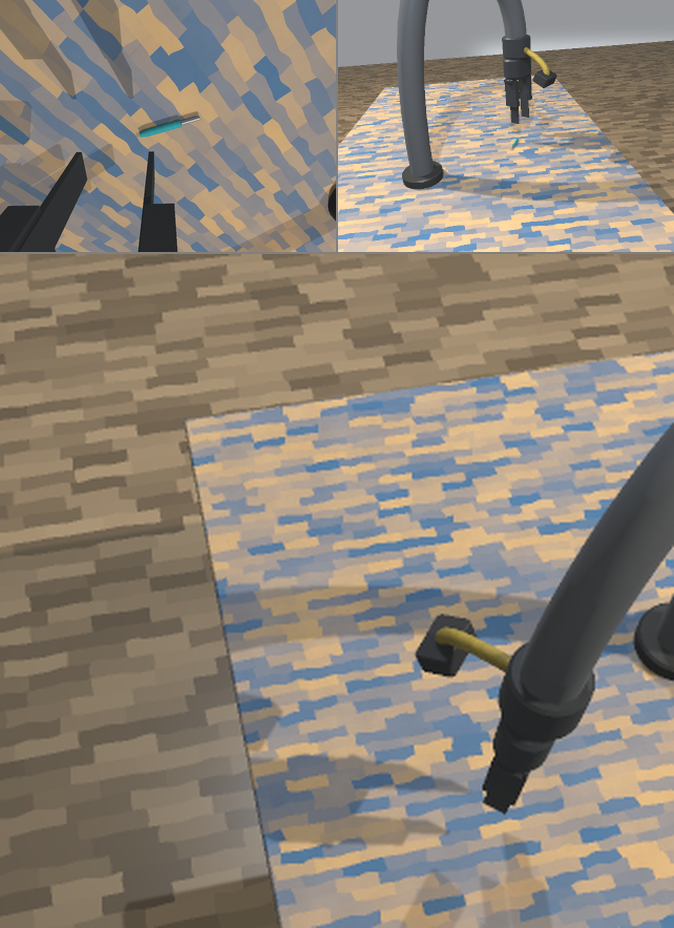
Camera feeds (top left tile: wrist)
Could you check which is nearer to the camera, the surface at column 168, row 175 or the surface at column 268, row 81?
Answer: The surface at column 268, row 81
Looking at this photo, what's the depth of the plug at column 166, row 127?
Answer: ~19.0 centimeters
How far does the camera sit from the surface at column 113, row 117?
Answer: ~19.1 centimeters
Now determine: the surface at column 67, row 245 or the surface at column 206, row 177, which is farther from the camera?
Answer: The surface at column 67, row 245
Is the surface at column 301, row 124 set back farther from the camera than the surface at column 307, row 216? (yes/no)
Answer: No
